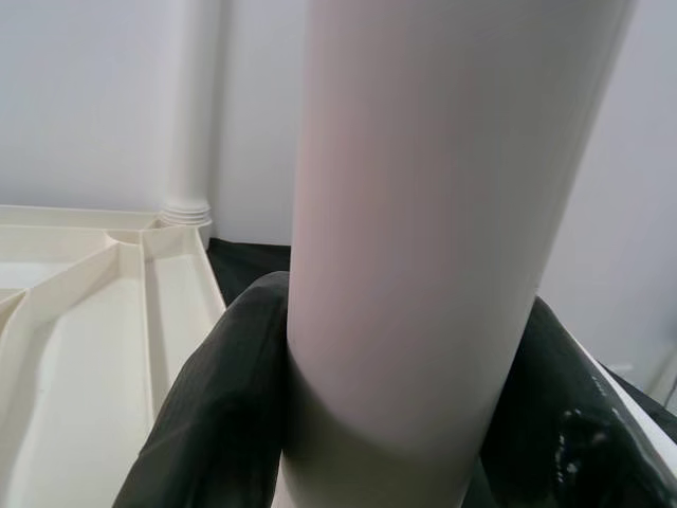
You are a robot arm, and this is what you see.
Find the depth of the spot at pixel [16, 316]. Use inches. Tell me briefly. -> Estimated at 12.4 inches.
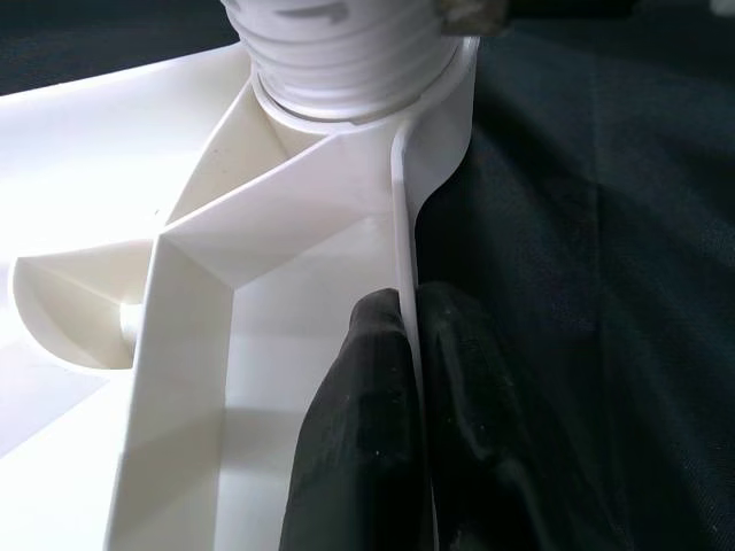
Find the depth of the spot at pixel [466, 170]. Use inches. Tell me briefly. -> Estimated at 5.7 inches.
